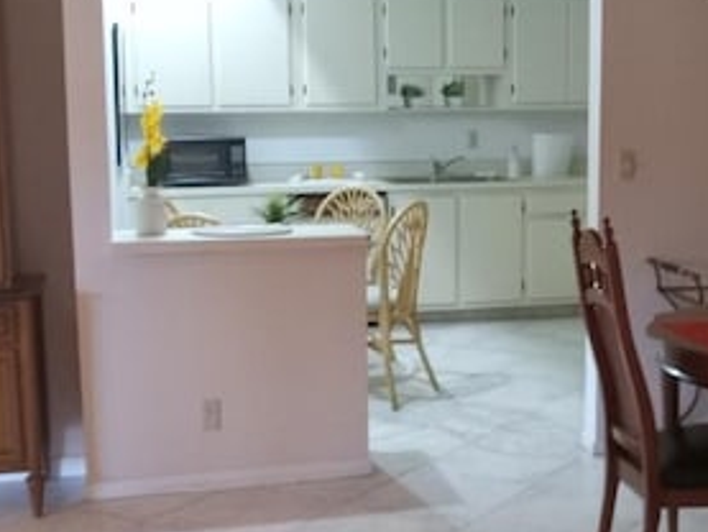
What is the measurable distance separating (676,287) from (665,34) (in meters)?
0.99

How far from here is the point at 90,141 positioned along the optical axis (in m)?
4.01

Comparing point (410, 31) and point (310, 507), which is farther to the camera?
point (410, 31)

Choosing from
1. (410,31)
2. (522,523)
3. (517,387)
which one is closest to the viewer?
(522,523)

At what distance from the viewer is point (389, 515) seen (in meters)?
3.87

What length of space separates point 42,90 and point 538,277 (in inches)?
149

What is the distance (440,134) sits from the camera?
7.65 metres

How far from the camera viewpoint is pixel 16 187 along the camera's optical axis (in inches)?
172

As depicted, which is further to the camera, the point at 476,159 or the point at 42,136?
the point at 476,159

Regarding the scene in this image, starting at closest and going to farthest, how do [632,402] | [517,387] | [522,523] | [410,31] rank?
1. [632,402]
2. [522,523]
3. [517,387]
4. [410,31]

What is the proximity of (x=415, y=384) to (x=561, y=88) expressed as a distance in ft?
8.87

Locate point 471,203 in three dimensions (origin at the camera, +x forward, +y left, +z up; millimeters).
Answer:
(7107, -750, 397)

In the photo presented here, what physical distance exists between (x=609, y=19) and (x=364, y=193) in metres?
2.34

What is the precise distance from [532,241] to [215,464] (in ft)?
11.5

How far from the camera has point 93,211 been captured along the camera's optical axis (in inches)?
159

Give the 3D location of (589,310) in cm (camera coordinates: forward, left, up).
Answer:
(309, -66, -12)

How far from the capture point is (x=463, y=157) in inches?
303

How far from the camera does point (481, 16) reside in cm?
731

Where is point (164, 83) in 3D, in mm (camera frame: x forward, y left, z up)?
(7005, 1142, 1115)

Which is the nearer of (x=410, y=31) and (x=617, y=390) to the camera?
(x=617, y=390)

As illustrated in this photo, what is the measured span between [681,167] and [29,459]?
2.63m

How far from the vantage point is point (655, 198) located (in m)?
4.34

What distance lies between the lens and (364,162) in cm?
757
